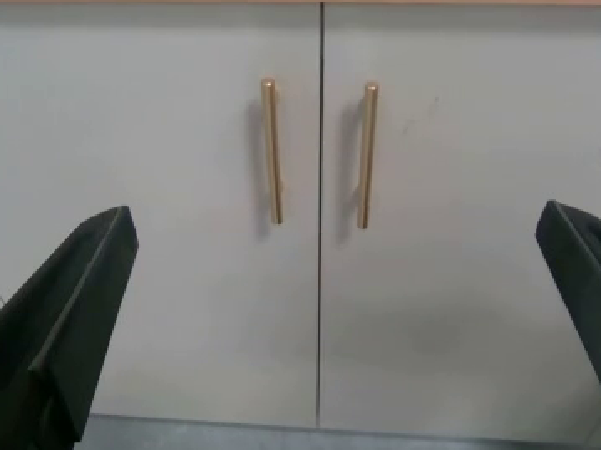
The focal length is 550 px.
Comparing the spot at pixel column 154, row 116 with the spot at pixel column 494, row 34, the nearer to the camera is the spot at pixel column 494, row 34.
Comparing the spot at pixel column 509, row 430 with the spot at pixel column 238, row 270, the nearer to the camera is the spot at pixel column 238, row 270.
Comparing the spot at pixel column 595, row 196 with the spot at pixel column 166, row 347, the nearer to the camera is the spot at pixel column 595, row 196.
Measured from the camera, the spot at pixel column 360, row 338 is 57 cm away.
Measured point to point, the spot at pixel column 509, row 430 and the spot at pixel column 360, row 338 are 28 cm apart.
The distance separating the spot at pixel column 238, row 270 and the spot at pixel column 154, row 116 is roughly 17 cm.
